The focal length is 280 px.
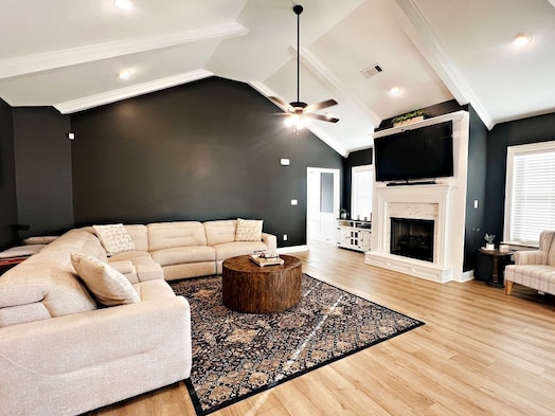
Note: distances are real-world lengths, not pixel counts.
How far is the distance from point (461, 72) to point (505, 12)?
0.99 meters

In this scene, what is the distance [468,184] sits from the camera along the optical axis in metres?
4.33

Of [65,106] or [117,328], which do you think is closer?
[117,328]

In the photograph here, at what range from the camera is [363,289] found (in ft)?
13.1

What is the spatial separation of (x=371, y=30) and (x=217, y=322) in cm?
424

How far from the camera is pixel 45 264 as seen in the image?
6.67 ft

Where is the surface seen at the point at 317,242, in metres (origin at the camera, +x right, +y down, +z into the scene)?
(1.15, 1.00, 7.93)

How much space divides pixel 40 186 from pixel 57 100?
127cm

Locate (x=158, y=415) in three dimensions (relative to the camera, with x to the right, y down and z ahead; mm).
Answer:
(-735, 1292, 1758)

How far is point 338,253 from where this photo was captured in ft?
21.4

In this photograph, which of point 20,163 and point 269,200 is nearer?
point 20,163

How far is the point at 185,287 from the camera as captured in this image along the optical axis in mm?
4175

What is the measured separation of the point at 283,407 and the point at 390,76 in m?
4.69

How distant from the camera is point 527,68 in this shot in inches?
137

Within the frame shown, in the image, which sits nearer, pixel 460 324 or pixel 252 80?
pixel 460 324

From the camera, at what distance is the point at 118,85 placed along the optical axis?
13.8ft

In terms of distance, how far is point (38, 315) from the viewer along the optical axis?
1.73 metres

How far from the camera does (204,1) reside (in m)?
2.88

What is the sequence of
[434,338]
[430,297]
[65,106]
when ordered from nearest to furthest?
[434,338], [430,297], [65,106]

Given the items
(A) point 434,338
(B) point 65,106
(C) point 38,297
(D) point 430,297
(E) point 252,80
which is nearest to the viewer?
(C) point 38,297

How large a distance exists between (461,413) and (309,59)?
16.5ft

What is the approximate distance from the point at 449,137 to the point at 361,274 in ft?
8.58

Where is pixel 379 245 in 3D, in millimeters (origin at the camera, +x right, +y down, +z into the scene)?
(2079, 755, 5611)
